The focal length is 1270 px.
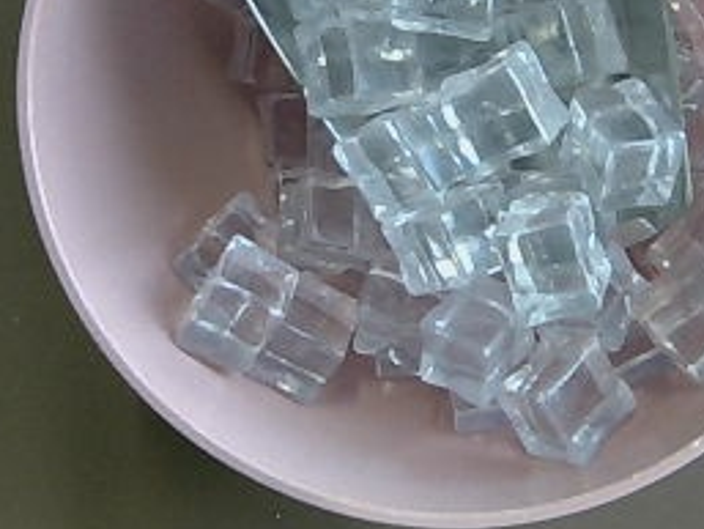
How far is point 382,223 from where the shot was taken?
1.001ft

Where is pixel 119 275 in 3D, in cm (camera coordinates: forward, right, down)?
(31.5, -5.6, 0.2)

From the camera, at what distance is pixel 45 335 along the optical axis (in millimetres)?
399

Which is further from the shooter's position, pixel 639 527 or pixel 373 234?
pixel 639 527

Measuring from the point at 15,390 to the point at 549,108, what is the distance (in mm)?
200

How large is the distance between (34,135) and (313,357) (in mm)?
87

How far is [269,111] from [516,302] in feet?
0.349

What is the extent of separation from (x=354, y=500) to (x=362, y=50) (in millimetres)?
103

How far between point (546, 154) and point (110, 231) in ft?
0.355

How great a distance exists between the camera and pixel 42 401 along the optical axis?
0.401 m

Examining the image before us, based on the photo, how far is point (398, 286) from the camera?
0.323 metres

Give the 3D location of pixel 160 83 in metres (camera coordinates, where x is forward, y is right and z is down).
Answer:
(0.343, -0.051, -0.049)

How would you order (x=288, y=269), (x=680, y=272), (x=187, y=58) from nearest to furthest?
(x=680, y=272) < (x=288, y=269) < (x=187, y=58)

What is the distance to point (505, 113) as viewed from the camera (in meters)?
0.288

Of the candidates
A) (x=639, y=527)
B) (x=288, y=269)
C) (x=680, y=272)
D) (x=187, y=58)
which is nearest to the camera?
(x=680, y=272)

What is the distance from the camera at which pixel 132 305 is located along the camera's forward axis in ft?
1.029

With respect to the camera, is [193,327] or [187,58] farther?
[187,58]

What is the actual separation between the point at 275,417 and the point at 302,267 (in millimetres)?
39

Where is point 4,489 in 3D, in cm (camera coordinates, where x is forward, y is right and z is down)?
(40.3, -10.5, 6.7)

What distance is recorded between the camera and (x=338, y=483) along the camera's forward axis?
11.85 inches

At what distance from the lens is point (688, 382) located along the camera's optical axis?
0.304m

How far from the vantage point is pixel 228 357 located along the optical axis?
31.8cm

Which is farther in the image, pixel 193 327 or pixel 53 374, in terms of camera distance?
pixel 53 374
